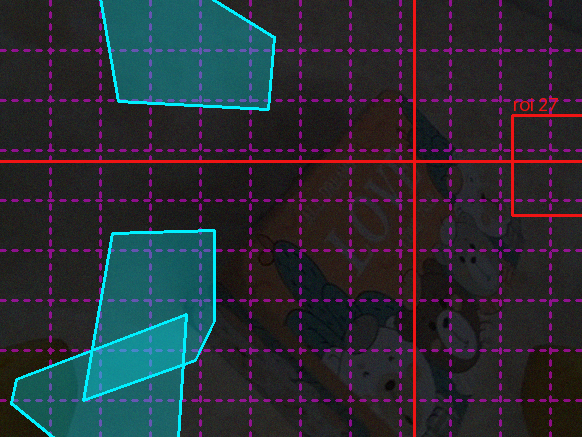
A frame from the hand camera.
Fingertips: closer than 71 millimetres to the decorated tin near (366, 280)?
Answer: No.
